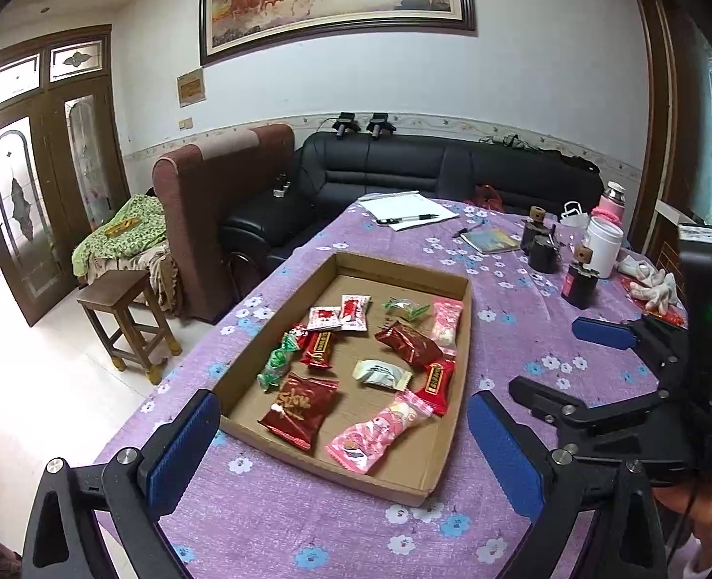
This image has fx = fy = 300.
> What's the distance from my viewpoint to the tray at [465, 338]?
0.304 m
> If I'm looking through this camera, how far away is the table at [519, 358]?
0.317 m
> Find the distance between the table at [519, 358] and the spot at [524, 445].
0.291 m
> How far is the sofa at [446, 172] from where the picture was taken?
1.407 m
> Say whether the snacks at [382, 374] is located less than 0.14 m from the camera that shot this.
no
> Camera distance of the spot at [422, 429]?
0.246 m
